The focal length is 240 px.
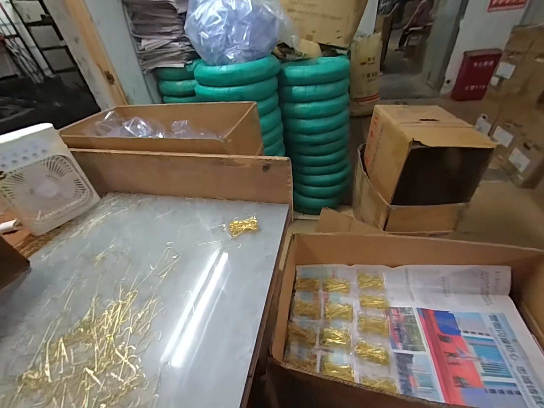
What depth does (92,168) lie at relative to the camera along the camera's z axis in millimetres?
761

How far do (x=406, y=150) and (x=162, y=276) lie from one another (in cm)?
94.4

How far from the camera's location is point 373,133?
1.349 m

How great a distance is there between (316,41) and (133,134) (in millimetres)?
1484

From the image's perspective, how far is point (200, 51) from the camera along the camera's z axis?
1273 millimetres

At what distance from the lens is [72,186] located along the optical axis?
0.763 meters

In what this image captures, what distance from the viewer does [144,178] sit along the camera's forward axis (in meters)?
0.758

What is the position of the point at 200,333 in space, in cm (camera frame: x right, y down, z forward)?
(-12.6, 22.7, 42.9)

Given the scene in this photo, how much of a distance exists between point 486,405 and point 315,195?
1357 mm

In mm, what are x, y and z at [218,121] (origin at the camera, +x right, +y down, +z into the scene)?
(-209, -323, 952)

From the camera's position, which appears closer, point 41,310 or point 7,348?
point 7,348

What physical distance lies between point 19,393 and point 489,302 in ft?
3.236

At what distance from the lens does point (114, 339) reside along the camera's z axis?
16.83 inches

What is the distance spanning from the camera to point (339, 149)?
161.4cm

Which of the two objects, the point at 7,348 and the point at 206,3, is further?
the point at 206,3

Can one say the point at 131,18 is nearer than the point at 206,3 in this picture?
No

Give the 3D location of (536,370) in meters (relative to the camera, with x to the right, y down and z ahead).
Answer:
(0.569, 0.359, 0.526)

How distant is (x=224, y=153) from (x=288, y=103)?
907 mm

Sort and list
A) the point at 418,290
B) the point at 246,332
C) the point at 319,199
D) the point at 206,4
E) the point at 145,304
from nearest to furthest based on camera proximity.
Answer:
the point at 246,332 → the point at 145,304 → the point at 418,290 → the point at 206,4 → the point at 319,199

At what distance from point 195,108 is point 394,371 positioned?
1009mm

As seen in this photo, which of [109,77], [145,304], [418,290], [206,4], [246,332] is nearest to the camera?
[246,332]

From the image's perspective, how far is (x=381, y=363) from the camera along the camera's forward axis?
1.827 feet

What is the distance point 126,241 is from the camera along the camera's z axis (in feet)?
2.067
